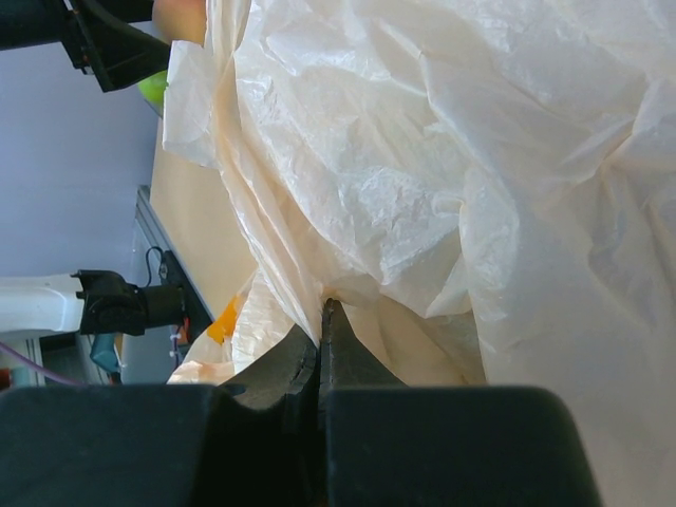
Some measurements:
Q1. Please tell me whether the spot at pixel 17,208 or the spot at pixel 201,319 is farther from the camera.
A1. the spot at pixel 17,208

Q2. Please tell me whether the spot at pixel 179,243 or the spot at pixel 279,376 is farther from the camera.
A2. the spot at pixel 179,243

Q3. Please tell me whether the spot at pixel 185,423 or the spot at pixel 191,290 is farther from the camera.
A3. the spot at pixel 191,290

